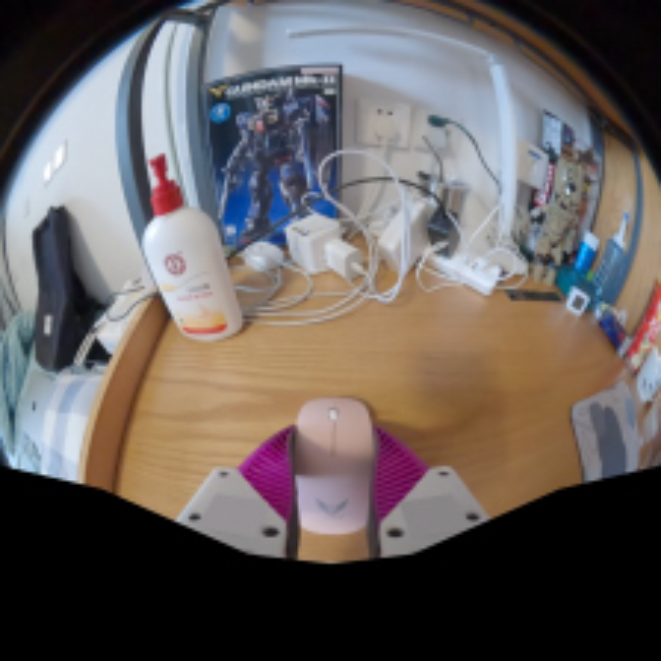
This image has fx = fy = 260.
Out of the surface at (355,494) and the surface at (128,382), which is closer in?
=> The surface at (355,494).
Measure how far the surface at (128,382) and the surface at (488,461) are from each other. [mm] Write numbers in words.
=> Four hundred six millimetres.
In this image, which is closer: the surface at (488,461) or the surface at (509,405)?
=> The surface at (488,461).
How far does the camera sit from the surface at (388,275) (mm)? Write numbers in words.
=> Three hundred seventy-six millimetres.
